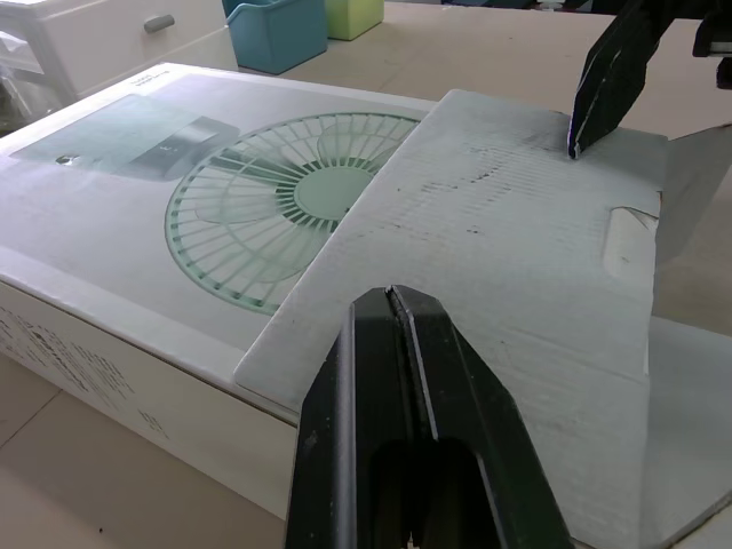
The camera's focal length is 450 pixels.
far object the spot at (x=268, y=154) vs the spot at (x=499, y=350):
spot at (x=268, y=154)
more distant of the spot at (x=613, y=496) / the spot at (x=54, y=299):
spot at (x=54, y=299)
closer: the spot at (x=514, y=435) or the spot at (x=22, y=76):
spot at (x=514, y=435)
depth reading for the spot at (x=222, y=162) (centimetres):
16.4
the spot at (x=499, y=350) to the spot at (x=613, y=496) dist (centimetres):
3.3
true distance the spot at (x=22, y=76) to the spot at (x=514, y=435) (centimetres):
40.3
